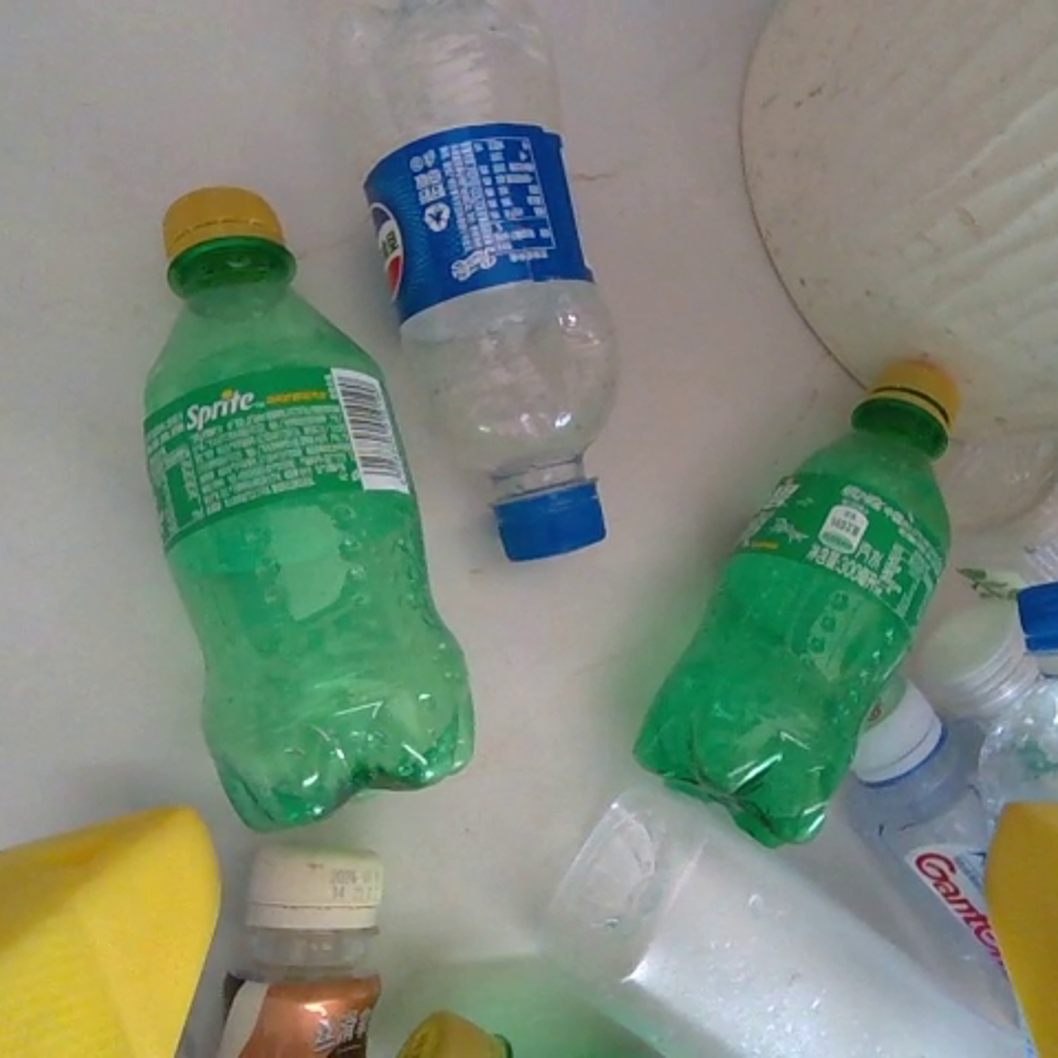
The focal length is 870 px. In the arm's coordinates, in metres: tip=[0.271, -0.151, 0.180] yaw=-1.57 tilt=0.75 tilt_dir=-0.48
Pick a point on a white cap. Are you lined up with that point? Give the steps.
White cap: at (303, 887)
Going straight down, the gripper lands at: (410, 780)
Offset right in the picture ≈ -0.019 m
Offset up in the picture ≈ -0.026 m
Picture right, in the arm's axes = (cos(yaw), sin(yaw)) = (cos(-1.57), sin(-1.57)) = (0.001, -1.000)
Picture up, in the arm's axes = (-sin(yaw), cos(yaw)) = (1.000, 0.001)
Move = offset right · picture right + offset up · picture up = -0.019 · (0.001, -1.000) + (-0.026) · (1.000, 0.001) = (-0.026, 0.019) m
New position = tip + move = (0.271, -0.151) + (-0.026, 0.019) = (0.245, -0.132) m
Length of the move = √((-0.026)² + 0.019²) = 0.032 m
Lined up (within 0.02 m)? 0.032 ≥ 0.02, so no
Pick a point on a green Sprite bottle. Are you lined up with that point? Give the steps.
Green Sprite bottle: at (336, 699)
Going straight down, the gripper lands at: (410, 780)
Offset right in the picture ≈ -0.016 m
Offset up in the picture ≈ 0.018 m
Picture right, in the arm's axes = (cos(yaw), sin(yaw)) = (cos(-1.57), sin(-1.57)) = (0.001, -1.000)
Picture up, in the arm's axes = (-sin(yaw), cos(yaw)) = (1.000, 0.001)
Move = offset right · picture right + offset up · picture up = -0.016 · (0.001, -1.000) + 0.018 · (1.000, 0.001) = (0.018, 0.016) m
New position = tip + move = (0.271, -0.151) + (0.018, 0.016) = (0.289, -0.135) m
Length of the move = √(0.018² + 0.016²) = 0.024 m
Lined up (within 0.02 m)? 0.024 ≥ 0.02, so no
